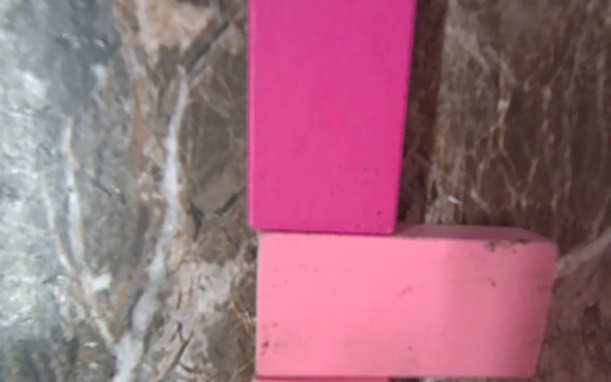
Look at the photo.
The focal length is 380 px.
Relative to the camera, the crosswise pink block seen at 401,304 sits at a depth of 73 millimetres.
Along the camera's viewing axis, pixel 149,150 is 83 millimetres out.
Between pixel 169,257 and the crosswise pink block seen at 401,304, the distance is 52 millimetres.
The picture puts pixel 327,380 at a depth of 75 millimetres.
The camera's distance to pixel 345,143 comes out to 70 millimetres.
